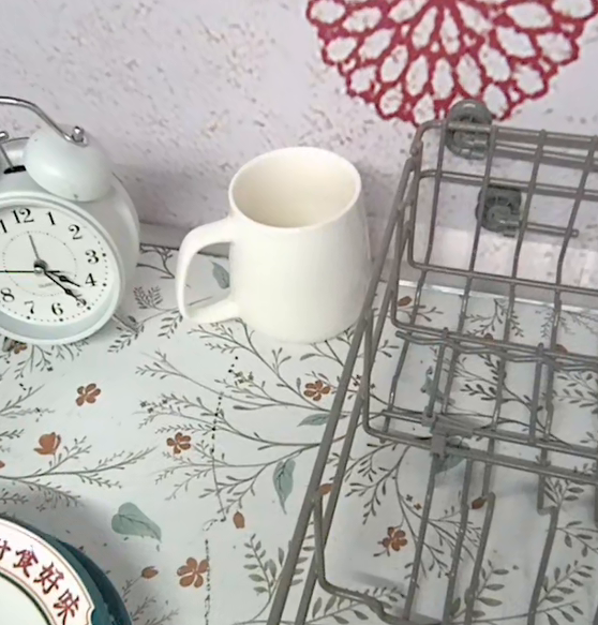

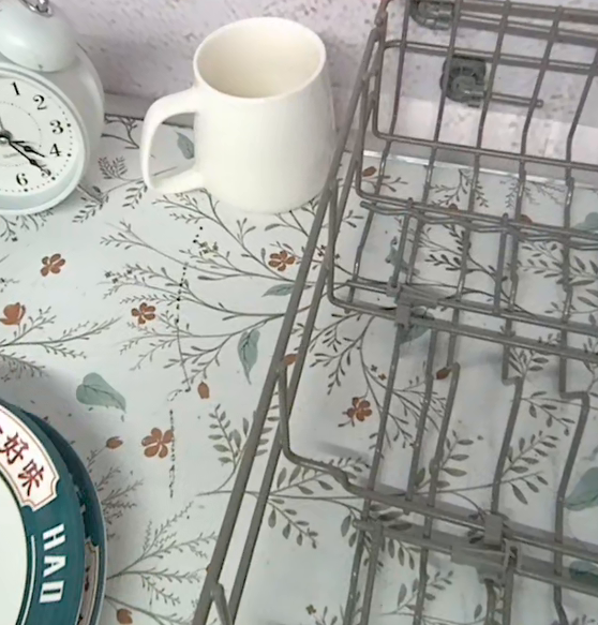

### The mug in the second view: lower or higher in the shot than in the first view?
higher

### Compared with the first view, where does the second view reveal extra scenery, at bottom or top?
bottom

